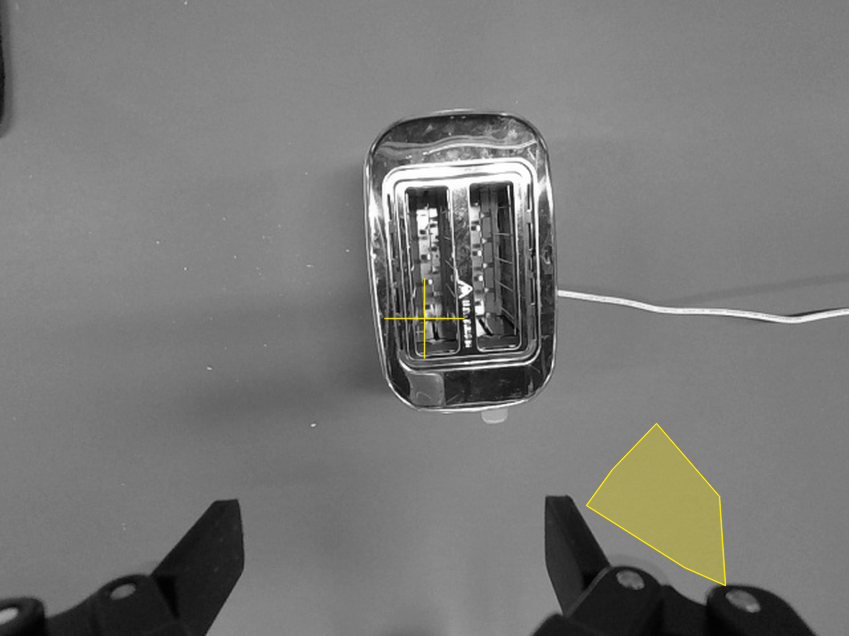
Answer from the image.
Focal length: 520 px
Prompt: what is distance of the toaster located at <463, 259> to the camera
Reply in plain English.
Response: The toaster located at <463, 259> has a depth from the camera of 0.420m.

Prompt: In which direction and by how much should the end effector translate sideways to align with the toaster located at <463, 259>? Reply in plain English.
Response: Measured left/right from the fingertips, the toaster located at <463, 259> sits 0.043m right.

